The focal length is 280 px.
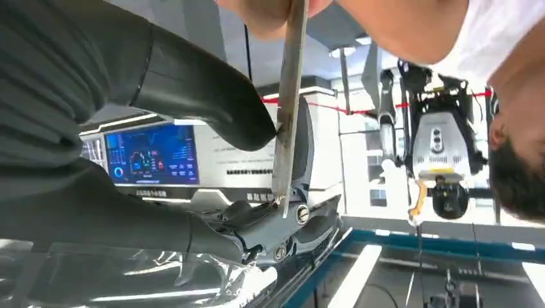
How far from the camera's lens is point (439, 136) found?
1.513m

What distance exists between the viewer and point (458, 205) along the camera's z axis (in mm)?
1589

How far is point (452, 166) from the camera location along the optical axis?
58.54 inches

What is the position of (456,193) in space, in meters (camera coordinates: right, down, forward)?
(1.042, 0.214, 1.565)

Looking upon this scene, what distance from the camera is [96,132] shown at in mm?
8122

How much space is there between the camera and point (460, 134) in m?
1.473

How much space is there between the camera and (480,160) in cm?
146.9

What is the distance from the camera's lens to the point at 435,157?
1.521 metres

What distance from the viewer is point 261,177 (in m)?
5.737

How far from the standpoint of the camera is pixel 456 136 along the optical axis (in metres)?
1.479
